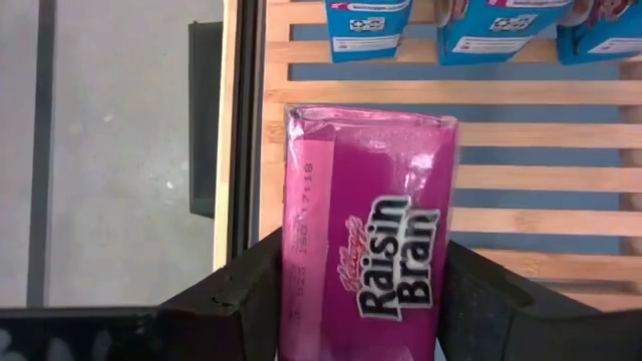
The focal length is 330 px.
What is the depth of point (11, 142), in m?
1.289
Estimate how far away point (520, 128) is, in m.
0.201
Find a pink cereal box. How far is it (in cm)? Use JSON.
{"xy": [366, 217], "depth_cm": 7.5}
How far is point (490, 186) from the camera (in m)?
0.202
